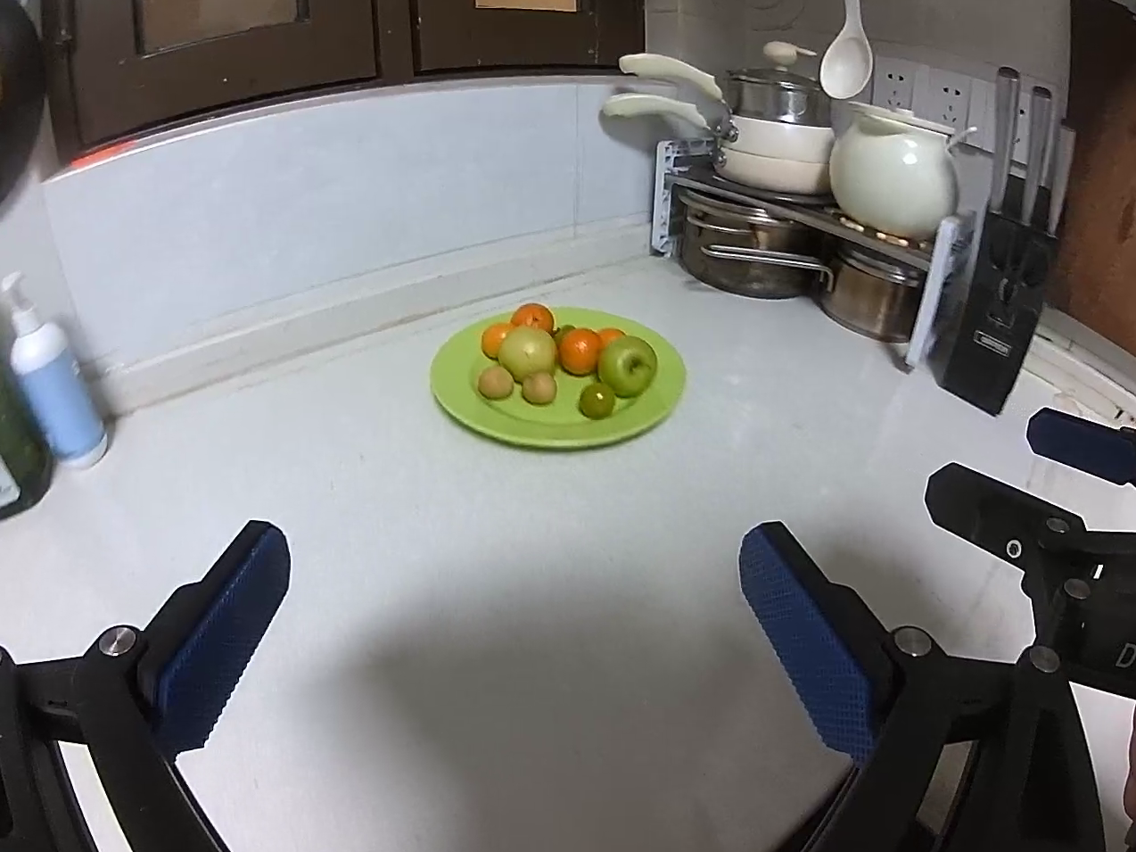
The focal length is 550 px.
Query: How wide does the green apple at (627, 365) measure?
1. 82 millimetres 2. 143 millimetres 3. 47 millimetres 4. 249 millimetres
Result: 3
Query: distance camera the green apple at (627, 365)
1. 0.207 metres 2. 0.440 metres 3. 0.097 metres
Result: 2
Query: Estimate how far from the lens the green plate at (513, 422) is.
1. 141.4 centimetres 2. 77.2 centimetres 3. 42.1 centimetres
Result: 3
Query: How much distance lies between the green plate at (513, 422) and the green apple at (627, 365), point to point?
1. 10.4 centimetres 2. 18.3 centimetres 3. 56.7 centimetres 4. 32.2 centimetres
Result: 1
